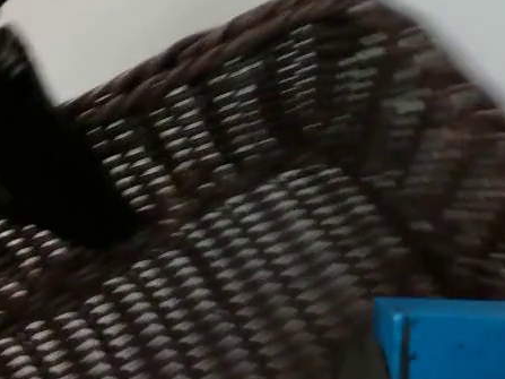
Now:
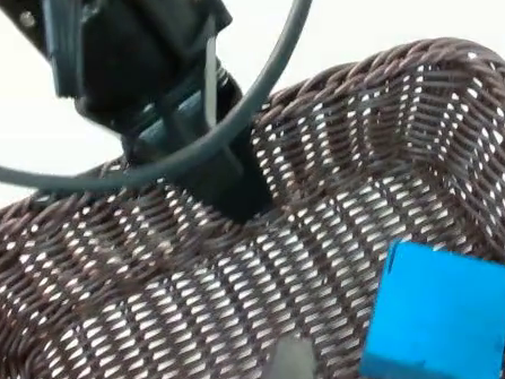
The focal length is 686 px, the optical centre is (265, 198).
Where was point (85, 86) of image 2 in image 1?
moved
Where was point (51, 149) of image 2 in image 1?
out of view
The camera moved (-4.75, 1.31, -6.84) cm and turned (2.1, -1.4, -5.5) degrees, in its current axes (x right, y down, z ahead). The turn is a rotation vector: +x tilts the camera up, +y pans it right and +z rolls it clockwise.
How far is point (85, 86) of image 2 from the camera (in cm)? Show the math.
Same point in image 1: it moved, so can't triangulate
Estimated depth: about 25.3 cm
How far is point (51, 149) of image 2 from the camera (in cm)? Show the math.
Same point in image 1: out of view, so can't triangulate
Estimated depth: about 53.1 cm
